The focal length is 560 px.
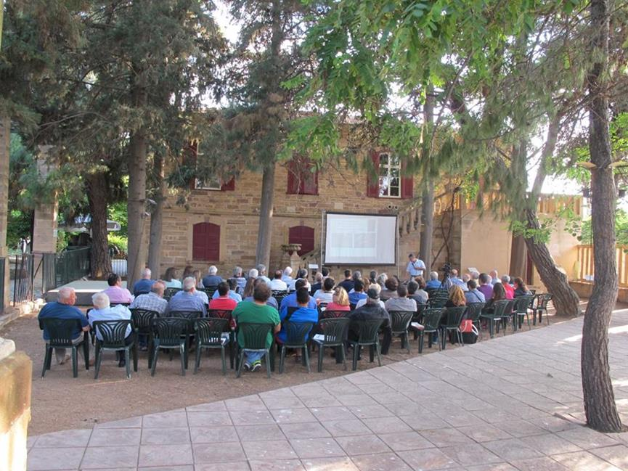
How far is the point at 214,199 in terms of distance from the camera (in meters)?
21.5

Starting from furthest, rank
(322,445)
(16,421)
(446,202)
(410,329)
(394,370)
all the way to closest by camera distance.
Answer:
1. (446,202)
2. (410,329)
3. (394,370)
4. (322,445)
5. (16,421)

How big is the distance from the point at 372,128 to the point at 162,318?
25.5 ft

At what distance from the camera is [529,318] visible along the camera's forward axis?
1347cm

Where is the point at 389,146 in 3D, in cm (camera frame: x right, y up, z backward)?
(110, 130, -819)

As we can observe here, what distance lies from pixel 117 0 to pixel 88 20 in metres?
0.81

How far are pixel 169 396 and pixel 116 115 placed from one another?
792 centimetres

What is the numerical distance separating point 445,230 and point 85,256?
45.2 feet

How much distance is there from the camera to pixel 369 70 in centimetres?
512

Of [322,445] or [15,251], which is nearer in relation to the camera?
[322,445]

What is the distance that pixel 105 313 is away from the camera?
688 cm

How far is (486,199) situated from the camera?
378 inches

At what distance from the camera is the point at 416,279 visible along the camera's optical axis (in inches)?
486

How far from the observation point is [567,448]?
4504 millimetres

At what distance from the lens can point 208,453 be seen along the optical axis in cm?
424

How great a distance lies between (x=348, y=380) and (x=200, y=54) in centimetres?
995

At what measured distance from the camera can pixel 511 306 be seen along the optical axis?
10344 millimetres

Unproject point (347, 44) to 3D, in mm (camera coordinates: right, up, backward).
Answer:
(322, 1839, -5395)

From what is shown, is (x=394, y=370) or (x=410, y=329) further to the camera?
(x=410, y=329)

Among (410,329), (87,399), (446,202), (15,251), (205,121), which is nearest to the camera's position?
(87,399)

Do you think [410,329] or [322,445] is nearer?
[322,445]

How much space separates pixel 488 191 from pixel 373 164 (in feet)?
5.27

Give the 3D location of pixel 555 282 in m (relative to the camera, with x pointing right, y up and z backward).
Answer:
(5.86, -1.15, -13.61)
